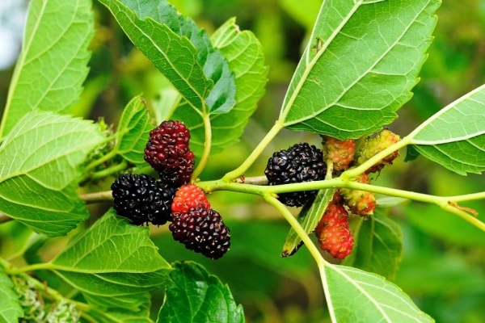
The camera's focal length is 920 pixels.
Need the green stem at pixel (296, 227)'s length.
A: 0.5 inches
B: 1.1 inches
B
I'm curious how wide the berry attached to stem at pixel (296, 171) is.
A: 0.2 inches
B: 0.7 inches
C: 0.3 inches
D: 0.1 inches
B
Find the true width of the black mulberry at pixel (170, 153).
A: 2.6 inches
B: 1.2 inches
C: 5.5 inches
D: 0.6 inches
D
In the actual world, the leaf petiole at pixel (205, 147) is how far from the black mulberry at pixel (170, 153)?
0.7 inches
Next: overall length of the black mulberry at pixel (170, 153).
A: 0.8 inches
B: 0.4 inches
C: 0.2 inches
A
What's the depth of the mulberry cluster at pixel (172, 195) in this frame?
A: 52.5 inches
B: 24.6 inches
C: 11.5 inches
C
